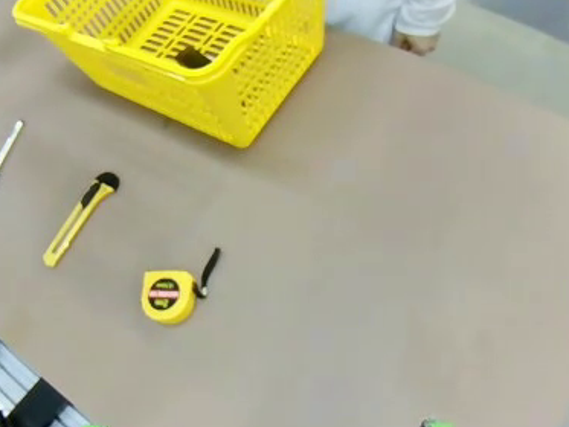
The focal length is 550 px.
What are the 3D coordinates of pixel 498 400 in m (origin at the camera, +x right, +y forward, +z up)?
(0.215, 0.503, -0.182)

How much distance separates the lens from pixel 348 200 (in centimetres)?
62.9

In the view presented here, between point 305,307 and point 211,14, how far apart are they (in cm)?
47.1

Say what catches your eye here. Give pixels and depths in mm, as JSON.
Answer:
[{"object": "basket", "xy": [229, 86], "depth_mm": 554}]

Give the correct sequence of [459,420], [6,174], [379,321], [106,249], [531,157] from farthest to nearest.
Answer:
[6,174] → [106,249] → [531,157] → [379,321] → [459,420]

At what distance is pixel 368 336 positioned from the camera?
55.6 centimetres

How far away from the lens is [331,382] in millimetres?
541

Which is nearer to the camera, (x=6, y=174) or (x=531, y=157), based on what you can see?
(x=531, y=157)

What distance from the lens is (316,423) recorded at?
0.525 m

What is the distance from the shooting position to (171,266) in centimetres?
63.2

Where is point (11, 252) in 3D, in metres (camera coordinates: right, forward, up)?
(-0.370, 0.689, -0.047)

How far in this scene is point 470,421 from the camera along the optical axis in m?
0.499

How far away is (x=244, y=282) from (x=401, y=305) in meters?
0.173

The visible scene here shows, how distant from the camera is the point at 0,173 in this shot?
2.485 ft

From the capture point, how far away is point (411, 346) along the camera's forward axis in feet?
1.783

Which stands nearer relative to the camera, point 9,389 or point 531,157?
point 531,157

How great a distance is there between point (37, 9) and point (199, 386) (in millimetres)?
517

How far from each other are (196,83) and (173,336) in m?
0.276
